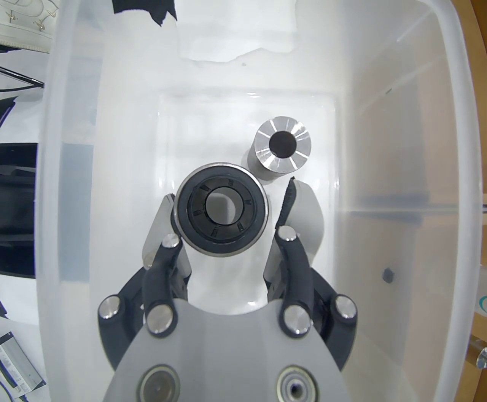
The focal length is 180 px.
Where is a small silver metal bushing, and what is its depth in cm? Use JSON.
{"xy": [281, 145], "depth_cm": 11.9}
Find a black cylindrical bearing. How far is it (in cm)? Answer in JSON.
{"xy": [215, 239], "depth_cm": 10.0}
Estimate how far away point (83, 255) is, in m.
0.161
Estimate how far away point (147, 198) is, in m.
0.163
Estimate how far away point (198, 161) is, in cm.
16.6
